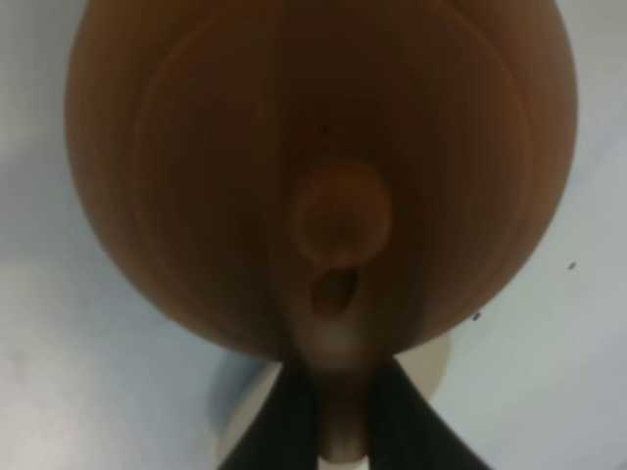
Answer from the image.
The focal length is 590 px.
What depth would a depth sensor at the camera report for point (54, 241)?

roughly 5.7 inches

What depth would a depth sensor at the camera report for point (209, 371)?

roughly 8.0 inches

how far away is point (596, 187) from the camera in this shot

roughly 10.0 inches

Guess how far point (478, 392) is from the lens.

roughly 12.8 inches

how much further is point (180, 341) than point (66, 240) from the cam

roughly 1.6 inches

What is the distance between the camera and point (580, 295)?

roughly 12.3 inches

